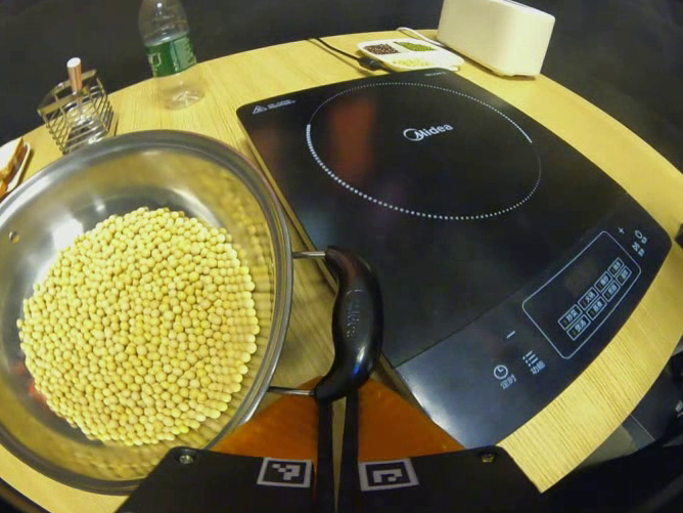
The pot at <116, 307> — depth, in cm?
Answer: 18.4
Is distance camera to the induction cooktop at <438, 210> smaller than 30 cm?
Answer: yes
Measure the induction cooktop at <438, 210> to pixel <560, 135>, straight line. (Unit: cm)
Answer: 29.2
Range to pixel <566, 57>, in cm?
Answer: 41.5
